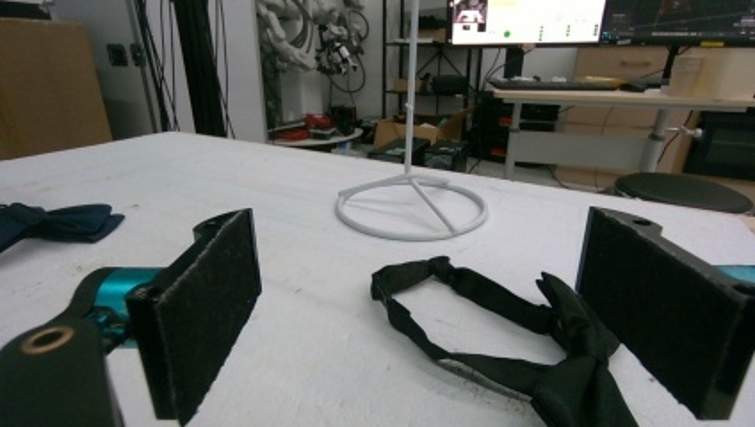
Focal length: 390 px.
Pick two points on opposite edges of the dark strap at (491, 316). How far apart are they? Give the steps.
Real size ≈ 12.3 cm
Edges: (400, 265), (617, 388)
Apparent size = √((617 - 400)² + (388 - 265)²) = 249 px
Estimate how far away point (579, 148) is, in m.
1.760
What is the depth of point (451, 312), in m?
0.217
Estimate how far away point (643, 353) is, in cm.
7.9
